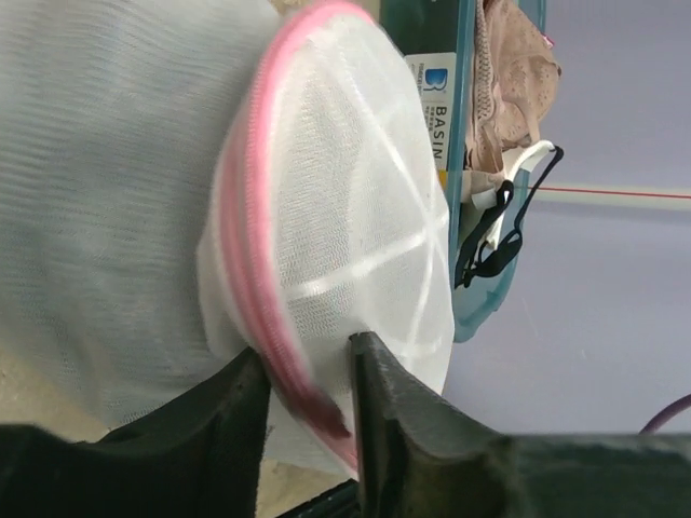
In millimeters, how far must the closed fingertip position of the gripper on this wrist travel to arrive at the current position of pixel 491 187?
277

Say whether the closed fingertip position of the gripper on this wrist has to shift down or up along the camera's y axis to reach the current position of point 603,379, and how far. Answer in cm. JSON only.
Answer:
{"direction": "down", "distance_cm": 13.1}

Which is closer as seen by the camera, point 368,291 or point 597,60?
point 368,291

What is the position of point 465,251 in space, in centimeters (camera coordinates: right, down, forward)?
(10.4, -0.6, 40.1)

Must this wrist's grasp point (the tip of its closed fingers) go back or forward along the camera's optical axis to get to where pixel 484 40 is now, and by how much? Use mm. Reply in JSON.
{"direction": "forward", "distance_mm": 215}

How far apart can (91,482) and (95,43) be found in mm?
136

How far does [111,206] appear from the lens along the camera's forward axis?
135 mm

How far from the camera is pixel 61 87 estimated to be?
0.134 m

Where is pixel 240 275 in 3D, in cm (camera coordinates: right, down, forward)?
(-2.7, 0.4, 11.9)

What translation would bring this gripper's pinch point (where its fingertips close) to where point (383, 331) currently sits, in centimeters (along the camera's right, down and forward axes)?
(2.2, -0.1, 1.1)

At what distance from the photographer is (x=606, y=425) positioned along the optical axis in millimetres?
595

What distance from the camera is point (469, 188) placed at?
39.0cm

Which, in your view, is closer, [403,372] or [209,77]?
[403,372]

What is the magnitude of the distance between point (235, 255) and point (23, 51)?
0.096 m

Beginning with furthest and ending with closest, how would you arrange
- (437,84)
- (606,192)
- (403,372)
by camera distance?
(606,192) > (437,84) > (403,372)

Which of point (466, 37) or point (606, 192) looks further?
point (606, 192)

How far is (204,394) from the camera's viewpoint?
9.6cm

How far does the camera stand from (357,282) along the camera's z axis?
0.146 metres

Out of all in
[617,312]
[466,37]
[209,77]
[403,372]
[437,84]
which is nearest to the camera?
[403,372]

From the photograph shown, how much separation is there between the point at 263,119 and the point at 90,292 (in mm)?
74

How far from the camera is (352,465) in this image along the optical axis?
0.142m

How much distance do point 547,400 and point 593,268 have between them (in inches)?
7.54

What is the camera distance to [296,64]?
0.130 meters

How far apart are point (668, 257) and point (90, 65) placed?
667mm

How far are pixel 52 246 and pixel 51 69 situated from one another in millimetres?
52

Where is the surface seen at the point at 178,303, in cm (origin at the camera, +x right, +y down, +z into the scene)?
(-4.9, 1.3, 13.4)

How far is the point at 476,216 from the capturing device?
40.1 cm
